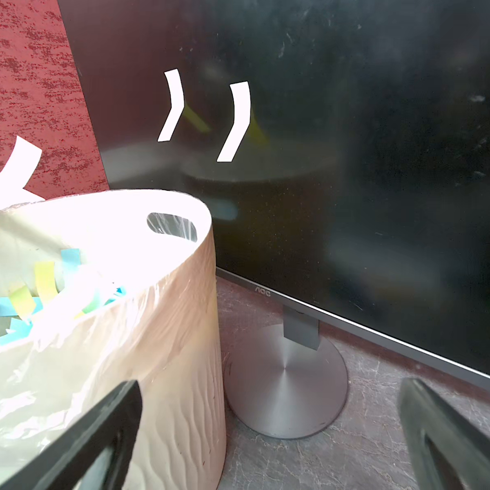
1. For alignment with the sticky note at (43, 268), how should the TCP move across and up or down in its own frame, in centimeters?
You'd move 27.2 cm to the left and 8.8 cm down.
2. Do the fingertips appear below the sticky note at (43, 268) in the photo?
Yes.
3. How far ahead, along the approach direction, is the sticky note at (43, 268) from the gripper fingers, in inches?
Around 8.6 in forward.
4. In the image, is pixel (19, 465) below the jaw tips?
Yes.
